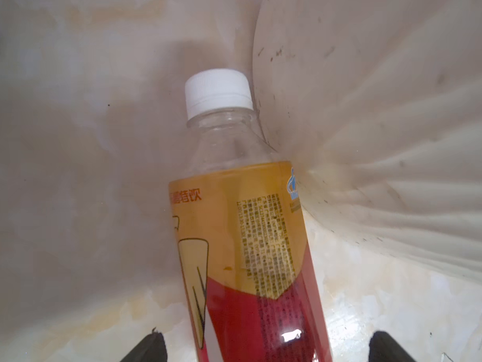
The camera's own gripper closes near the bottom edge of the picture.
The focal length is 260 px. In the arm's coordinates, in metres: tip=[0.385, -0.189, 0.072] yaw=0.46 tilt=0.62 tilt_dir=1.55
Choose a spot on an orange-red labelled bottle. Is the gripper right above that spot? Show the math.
Orange-red labelled bottle: pixel (241, 261)
Spot straight below the gripper: (263, 351)
Error right in the picture ≈ -0.008 m
Error up in the picture ≈ 0.031 m
Picture right, in the arm's axes = (cos(yaw), sin(yaw)) = (cos(0.46), sin(0.46)) = (0.896, 0.444)
Picture up, in the arm's axes = (-sin(yaw), cos(yaw)) = (-0.444, 0.896)
Move = error right × picture right + error up × picture up = -0.008 × (0.896, 0.444) + 0.031 × (-0.444, 0.896) = (-0.021, 0.024) m
Target = tip + move = (0.385, -0.189) + (-0.021, 0.024) = (0.364, -0.165) m
Length of the move = √((-0.021)² + 0.024²) = 0.032 m
Lined up (within 0.02 m)? 0.032 ≥ 0.02, so no
